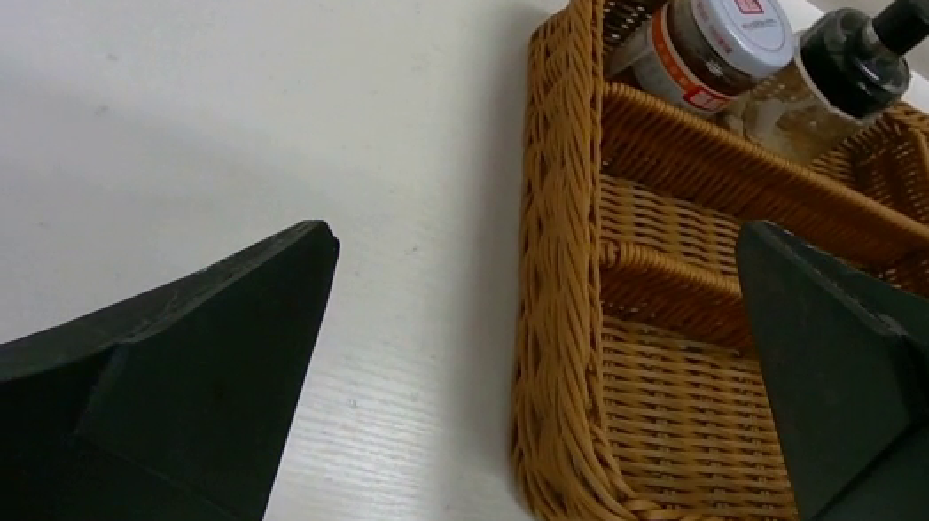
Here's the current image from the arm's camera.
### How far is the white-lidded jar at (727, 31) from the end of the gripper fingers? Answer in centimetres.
20.2

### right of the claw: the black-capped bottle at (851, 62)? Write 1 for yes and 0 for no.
1

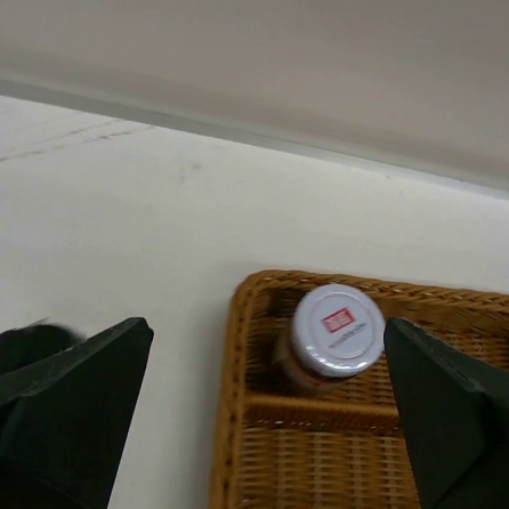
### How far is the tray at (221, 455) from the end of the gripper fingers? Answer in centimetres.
16.5

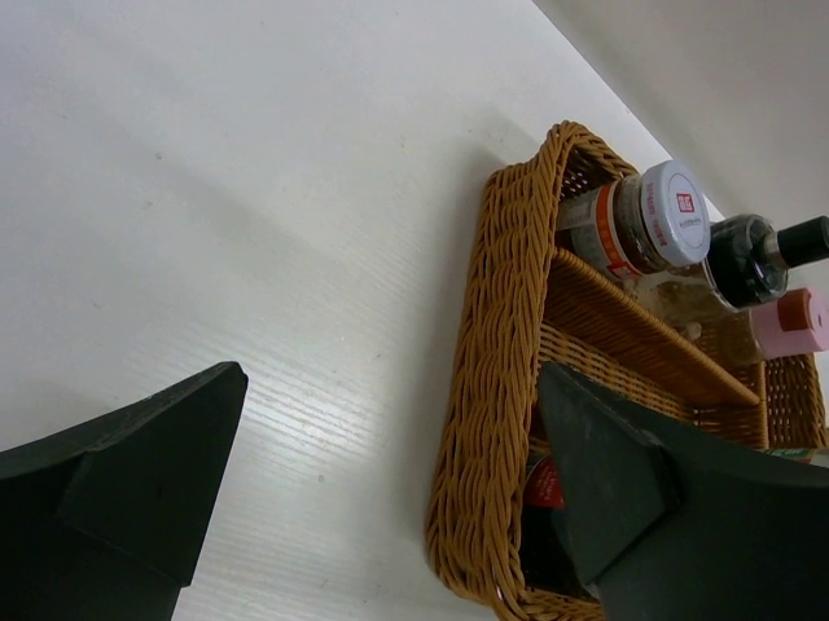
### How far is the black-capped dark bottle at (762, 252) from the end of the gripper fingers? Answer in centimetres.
27.7

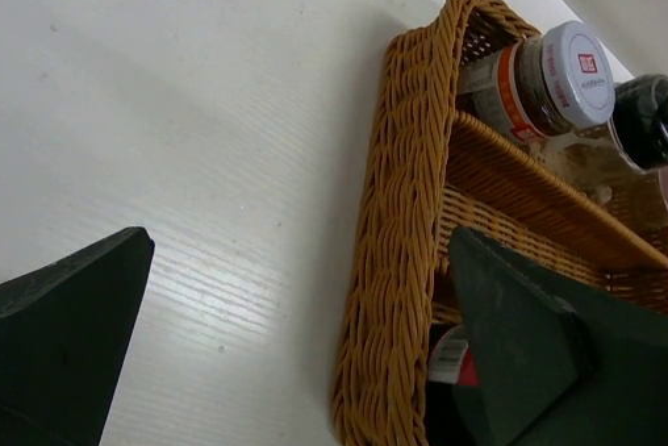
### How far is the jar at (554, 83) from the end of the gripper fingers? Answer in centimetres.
19.7

